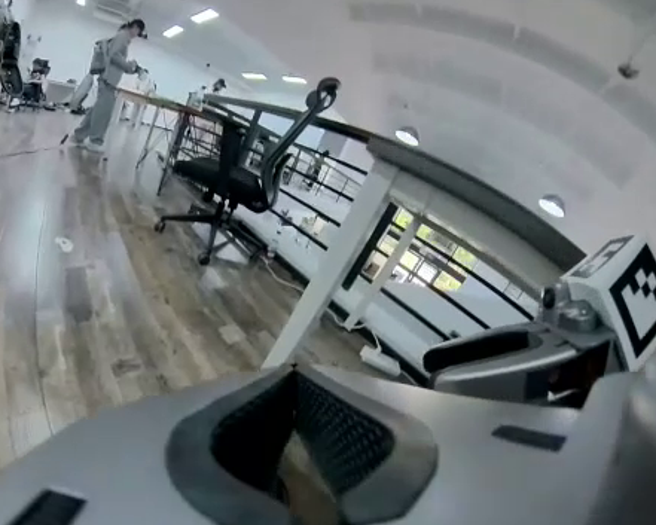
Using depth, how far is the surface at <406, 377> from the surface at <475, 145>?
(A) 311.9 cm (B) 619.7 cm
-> (B)
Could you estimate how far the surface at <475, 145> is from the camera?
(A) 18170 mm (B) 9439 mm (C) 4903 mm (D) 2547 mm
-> (C)
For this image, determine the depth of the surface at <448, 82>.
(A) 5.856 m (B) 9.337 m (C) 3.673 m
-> (C)
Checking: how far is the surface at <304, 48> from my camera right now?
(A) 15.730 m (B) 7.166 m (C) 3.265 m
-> (C)
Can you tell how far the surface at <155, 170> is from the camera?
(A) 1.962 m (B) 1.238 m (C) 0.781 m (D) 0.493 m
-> (A)
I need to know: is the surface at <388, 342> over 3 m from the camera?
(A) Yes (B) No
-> (B)
